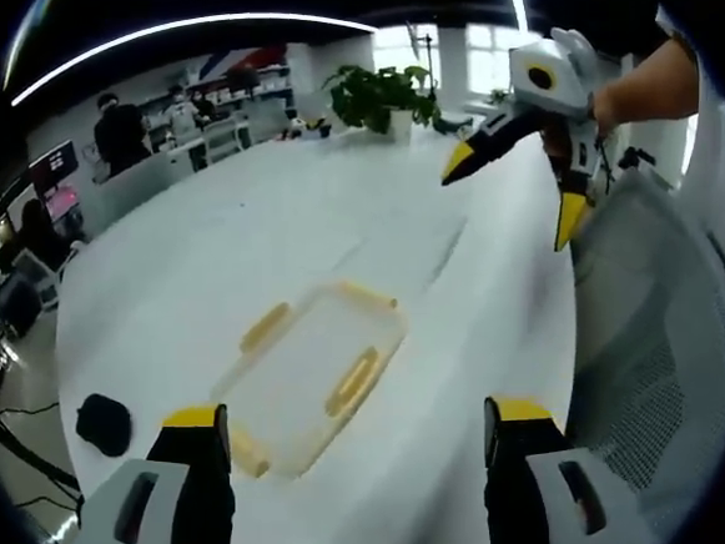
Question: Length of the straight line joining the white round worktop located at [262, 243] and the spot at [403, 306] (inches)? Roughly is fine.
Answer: About 9 inches apart.

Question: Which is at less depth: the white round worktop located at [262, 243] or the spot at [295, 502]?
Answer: the spot at [295, 502]

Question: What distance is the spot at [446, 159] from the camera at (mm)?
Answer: It's roughly 641 millimeters from the lens.

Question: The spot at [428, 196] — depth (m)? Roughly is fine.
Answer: Its depth is about 0.46 meters.

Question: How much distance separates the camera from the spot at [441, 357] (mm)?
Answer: It's 214 millimeters away.

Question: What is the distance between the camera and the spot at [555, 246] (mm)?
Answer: 169 millimeters.

